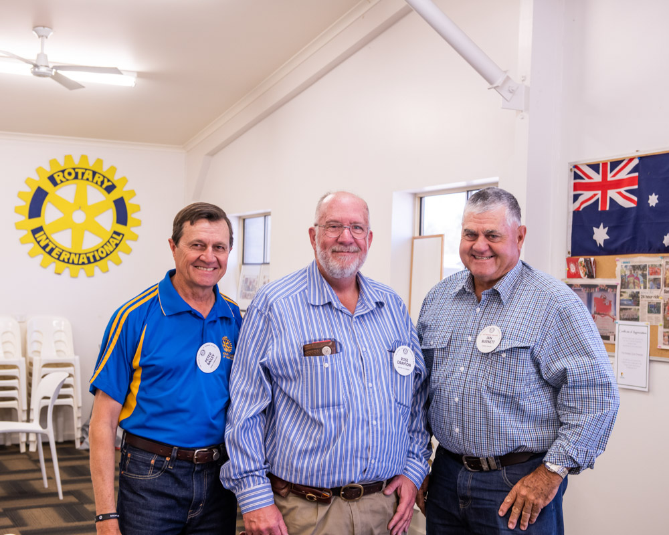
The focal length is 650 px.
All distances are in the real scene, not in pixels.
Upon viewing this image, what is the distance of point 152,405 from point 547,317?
1.15 meters

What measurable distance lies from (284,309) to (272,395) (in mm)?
249

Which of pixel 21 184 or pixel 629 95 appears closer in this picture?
pixel 629 95

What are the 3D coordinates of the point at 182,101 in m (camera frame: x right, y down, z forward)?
(-1.38, -1.51, 5.93)

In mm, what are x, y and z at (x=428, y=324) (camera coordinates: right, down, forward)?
(311, 187, 2152)

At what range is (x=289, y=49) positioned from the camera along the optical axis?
188 inches

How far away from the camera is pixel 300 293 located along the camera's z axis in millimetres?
1917

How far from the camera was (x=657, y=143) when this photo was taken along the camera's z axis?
259 centimetres

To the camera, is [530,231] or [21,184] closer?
[530,231]

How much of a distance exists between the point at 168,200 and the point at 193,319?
6.02 meters

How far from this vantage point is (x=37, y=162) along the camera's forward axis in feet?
23.3

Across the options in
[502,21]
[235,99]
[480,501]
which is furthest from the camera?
[235,99]

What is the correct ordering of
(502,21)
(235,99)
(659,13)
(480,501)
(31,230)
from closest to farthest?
(480,501) < (659,13) < (502,21) < (235,99) < (31,230)

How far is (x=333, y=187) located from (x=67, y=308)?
404 centimetres

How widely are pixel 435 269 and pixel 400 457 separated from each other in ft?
6.55

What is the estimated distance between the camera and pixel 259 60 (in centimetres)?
495

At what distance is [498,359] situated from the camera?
1.90 m

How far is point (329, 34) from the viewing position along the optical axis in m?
4.46

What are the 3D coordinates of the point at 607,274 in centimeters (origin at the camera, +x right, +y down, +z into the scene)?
(117, 3, 279)

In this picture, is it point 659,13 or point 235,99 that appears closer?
point 659,13

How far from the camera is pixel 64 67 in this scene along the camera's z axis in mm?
4477

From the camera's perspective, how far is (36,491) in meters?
5.11

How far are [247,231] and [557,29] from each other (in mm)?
4165
